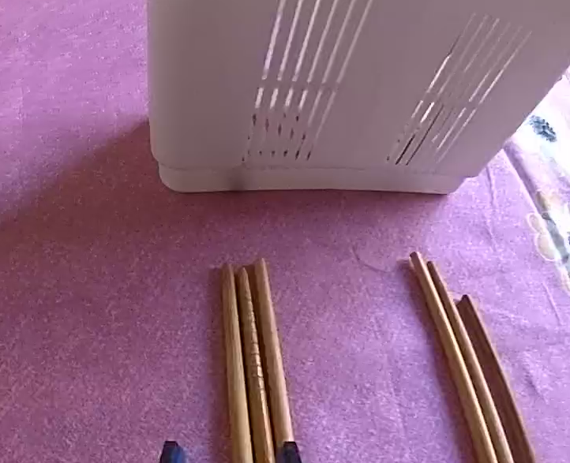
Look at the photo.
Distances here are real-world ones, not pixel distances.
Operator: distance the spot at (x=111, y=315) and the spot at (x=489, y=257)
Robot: around 6.1 inches
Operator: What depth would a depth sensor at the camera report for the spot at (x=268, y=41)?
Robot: around 4.9 inches
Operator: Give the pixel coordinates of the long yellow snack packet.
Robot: not visible
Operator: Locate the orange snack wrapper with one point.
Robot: not in frame
